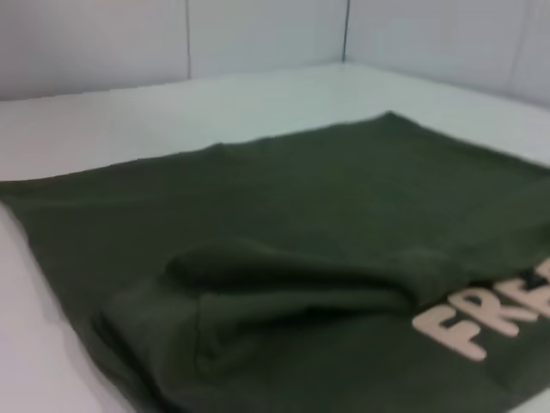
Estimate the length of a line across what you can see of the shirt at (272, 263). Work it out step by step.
Real span ≈ 36.4 cm
Opposite edges: (39, 263), (541, 263)
Span in pixels = 541 − 39 = 502 px
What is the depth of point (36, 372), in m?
0.281
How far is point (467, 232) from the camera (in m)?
0.430
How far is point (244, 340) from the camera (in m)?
0.302
